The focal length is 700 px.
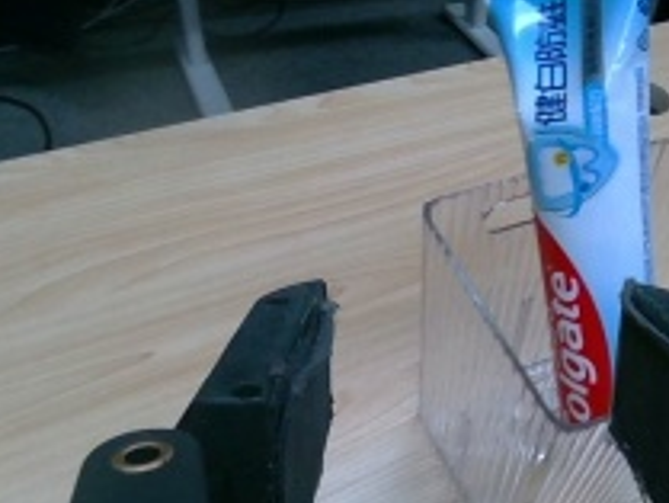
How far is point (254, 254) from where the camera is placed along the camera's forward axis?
1.231 ft

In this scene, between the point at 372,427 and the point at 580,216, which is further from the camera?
the point at 372,427

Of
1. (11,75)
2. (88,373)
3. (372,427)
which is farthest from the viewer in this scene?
(11,75)

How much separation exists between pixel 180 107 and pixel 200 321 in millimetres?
1320

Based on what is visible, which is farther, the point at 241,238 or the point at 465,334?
the point at 241,238

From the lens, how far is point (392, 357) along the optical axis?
1.070 ft

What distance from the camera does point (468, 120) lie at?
0.464m

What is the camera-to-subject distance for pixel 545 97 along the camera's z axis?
0.222 metres

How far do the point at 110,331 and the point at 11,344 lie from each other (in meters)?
0.044

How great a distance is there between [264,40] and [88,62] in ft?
1.368

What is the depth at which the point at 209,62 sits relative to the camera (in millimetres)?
1660

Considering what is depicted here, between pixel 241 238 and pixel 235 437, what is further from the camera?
pixel 241 238

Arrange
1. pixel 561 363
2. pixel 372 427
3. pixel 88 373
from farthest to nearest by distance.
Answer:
pixel 88 373 → pixel 372 427 → pixel 561 363

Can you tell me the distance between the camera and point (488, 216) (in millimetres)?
243

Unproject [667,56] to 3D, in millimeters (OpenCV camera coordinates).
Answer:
(261, -153, 528)

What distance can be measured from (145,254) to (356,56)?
146.0 centimetres

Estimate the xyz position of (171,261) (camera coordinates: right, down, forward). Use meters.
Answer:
(-0.084, 0.006, 0.371)

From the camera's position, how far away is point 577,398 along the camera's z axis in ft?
0.806

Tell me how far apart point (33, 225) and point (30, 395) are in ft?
0.369

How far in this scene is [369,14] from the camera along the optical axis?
1899mm

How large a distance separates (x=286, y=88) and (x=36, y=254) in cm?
131.6

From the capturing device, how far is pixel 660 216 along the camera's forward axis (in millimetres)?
262

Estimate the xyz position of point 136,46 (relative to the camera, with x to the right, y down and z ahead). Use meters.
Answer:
(-0.474, -0.493, 1.767)
